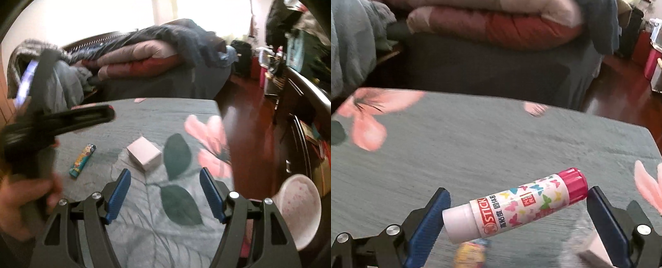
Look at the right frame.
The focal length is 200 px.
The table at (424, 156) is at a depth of 0.210m.
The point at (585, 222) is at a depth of 0.164m.
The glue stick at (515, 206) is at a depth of 0.093m.
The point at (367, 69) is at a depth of 0.474m.
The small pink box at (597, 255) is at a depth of 0.124m.
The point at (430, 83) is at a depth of 0.647m.
